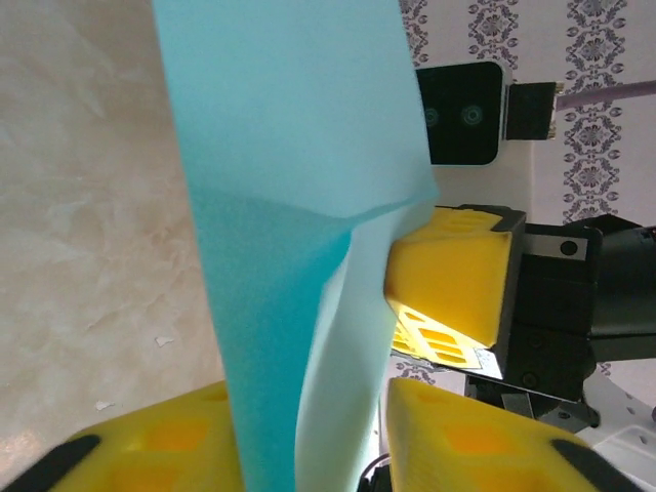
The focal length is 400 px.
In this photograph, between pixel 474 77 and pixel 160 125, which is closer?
pixel 474 77

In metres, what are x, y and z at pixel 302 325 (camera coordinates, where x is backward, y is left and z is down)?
(-0.071, 0.003, 0.013)

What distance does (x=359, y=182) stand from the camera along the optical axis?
3.72 inches

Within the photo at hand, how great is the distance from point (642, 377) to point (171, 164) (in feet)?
2.09

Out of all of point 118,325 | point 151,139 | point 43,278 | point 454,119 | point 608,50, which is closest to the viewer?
point 454,119

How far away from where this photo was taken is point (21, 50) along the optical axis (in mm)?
184

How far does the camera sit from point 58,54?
7.89 inches

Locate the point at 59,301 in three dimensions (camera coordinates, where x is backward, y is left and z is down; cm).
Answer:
(-20.1, 13.1, 2.6)

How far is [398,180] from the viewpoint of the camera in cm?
11.1

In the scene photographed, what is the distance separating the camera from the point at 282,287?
0.228 ft

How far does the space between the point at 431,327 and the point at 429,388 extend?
3.0cm

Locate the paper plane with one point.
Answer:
(287,154)

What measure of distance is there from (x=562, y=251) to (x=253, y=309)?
0.466 feet

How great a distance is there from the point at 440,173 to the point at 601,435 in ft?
0.66

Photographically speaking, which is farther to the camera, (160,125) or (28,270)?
(160,125)

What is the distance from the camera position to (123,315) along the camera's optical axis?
236 millimetres

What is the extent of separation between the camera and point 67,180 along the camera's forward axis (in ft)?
0.67

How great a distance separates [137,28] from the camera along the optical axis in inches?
9.65
